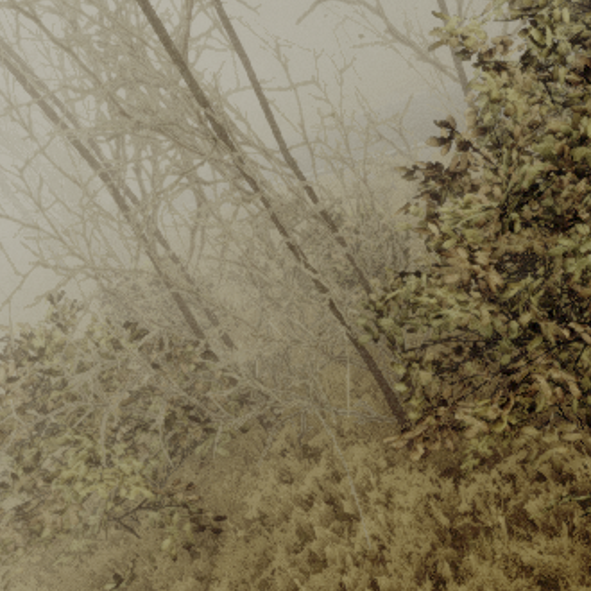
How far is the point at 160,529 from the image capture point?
8216 millimetres

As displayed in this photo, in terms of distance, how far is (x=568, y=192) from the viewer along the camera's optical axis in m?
3.92

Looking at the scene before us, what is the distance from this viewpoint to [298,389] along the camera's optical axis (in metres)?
9.23

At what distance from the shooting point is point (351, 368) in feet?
29.7

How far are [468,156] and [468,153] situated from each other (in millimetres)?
39

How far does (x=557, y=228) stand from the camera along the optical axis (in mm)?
4000

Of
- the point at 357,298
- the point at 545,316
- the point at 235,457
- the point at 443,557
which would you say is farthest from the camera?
the point at 357,298

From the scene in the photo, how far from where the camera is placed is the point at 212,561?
781cm

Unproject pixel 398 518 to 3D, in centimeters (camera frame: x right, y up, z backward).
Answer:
(115, -234, -636)

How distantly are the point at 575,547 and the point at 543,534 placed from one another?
76 centimetres

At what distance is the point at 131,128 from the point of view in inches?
127

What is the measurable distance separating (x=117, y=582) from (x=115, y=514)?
1.41 meters

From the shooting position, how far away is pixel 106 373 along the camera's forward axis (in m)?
7.50

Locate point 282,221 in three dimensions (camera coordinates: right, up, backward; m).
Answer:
(-0.09, 0.71, -5.21)

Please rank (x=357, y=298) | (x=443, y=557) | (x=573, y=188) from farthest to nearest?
(x=357, y=298)
(x=443, y=557)
(x=573, y=188)

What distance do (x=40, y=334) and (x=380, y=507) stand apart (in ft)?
13.9

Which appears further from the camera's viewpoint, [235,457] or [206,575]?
[235,457]

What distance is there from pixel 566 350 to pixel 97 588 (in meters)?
6.74

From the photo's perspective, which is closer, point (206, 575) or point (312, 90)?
point (206, 575)

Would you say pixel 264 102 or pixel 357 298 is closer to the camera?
pixel 264 102

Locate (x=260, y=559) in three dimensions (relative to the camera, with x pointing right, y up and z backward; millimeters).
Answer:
(-352, -3082, -7303)
